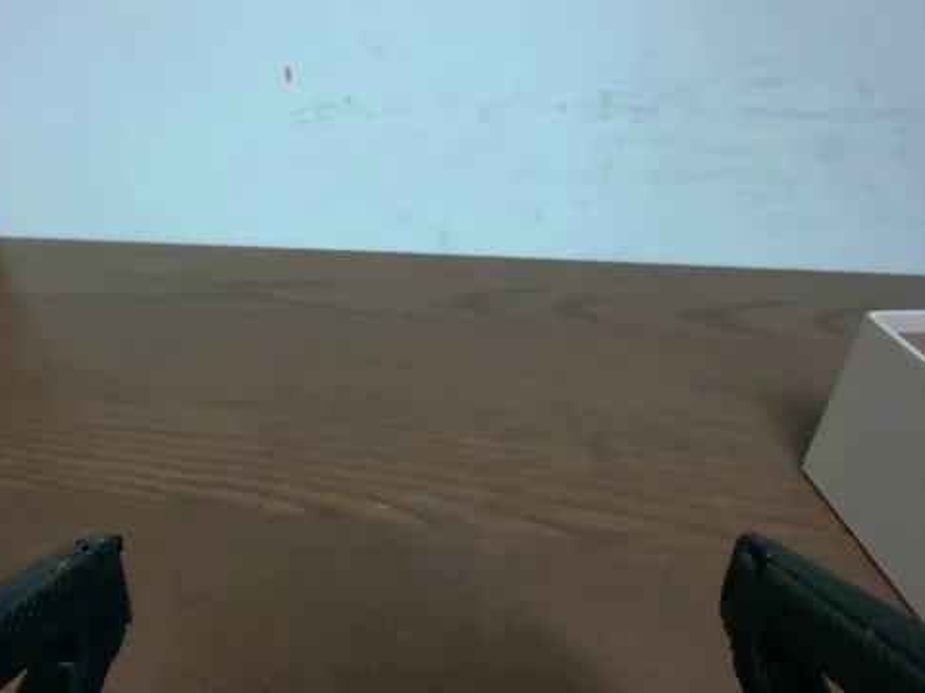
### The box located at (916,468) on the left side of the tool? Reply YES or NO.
NO

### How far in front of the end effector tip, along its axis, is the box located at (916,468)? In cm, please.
approx. 15.2 cm

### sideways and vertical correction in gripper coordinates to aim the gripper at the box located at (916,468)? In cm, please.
right: 22.1 cm and down: 9.6 cm

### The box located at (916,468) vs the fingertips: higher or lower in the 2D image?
higher

